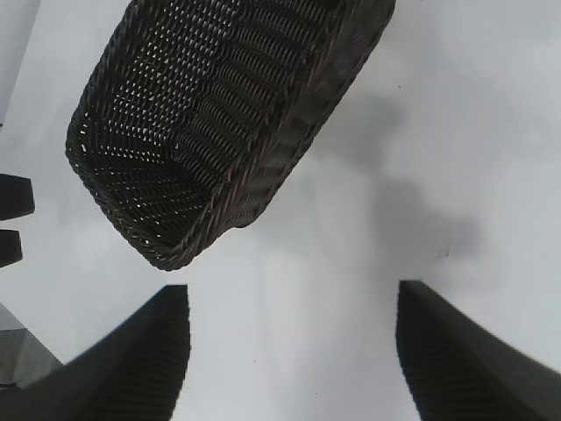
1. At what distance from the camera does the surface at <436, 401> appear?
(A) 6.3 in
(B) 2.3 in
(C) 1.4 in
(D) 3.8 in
D
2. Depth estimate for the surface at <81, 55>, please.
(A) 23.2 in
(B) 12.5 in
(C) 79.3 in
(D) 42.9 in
A
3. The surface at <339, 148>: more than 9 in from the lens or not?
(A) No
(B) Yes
B
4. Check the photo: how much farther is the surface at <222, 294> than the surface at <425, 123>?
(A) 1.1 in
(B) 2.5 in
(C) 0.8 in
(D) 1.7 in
B
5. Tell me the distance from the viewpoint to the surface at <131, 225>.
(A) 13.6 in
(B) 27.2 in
A
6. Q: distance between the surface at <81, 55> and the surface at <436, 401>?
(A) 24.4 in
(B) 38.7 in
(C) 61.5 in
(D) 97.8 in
A
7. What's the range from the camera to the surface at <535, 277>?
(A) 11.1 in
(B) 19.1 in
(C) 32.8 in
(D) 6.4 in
A
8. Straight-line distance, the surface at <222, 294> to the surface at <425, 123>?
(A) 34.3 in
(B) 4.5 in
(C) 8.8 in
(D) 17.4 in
C
